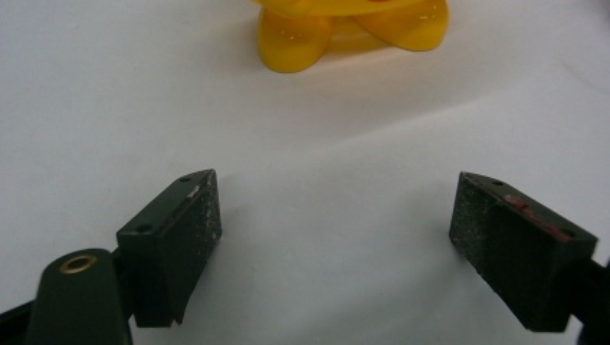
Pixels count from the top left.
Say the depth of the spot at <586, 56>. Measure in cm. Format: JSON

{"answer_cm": 14.3}

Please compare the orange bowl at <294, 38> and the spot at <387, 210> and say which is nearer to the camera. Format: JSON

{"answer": "spot at <387, 210>"}

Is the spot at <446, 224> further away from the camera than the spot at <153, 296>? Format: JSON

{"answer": true}

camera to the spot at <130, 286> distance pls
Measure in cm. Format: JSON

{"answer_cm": 6.3}

